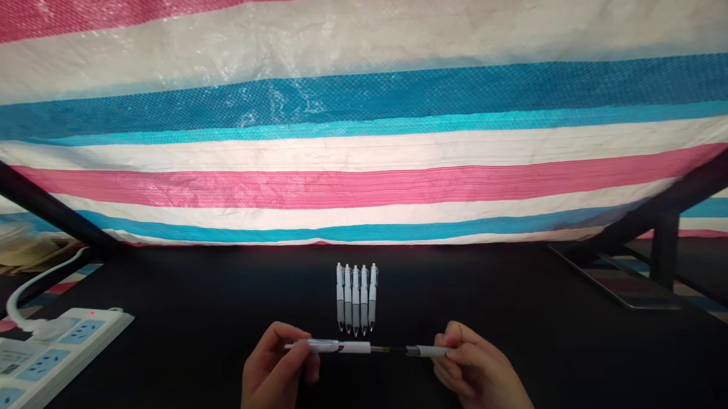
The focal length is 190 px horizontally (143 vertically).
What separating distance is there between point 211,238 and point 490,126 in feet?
1.621

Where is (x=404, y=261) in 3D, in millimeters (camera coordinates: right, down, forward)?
(123, 236, 615)

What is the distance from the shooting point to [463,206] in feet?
1.035

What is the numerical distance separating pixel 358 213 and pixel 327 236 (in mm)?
96

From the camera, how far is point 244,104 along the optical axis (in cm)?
17.7

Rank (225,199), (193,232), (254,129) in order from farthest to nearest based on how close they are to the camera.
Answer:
(193,232) > (225,199) > (254,129)

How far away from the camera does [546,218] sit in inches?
15.36

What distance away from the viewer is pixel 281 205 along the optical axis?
0.902 feet

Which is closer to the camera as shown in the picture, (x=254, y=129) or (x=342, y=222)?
(x=254, y=129)

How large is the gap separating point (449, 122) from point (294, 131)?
6.64 inches

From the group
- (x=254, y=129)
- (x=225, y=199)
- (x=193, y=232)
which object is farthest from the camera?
(x=193, y=232)

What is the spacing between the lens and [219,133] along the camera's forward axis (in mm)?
208

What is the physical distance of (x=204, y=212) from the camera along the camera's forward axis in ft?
0.913

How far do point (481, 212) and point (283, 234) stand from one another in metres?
0.338

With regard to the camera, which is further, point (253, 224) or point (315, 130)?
point (253, 224)

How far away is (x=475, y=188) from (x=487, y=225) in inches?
5.37

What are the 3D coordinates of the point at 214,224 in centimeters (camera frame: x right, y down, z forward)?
(-25.4, 4.6, 29.6)

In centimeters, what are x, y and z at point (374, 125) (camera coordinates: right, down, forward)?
(1.0, -11.0, 20.6)

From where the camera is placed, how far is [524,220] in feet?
1.257

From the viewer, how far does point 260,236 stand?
0.333m

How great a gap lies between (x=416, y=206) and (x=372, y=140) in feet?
0.483

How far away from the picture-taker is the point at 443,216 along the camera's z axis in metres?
0.326

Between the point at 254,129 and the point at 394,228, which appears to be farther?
the point at 394,228
